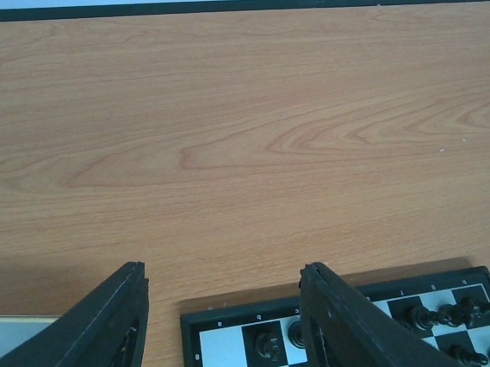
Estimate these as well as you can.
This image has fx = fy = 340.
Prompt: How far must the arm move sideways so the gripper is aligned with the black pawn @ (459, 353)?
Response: My estimate is 0.190 meters right.

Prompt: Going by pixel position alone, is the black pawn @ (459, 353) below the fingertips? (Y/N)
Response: Y.

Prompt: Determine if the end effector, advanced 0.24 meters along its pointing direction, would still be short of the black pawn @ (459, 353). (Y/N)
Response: N

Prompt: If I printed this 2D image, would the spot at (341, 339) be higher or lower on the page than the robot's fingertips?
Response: In the 2D image, the spot at (341, 339) appears lower than the robot's fingertips.

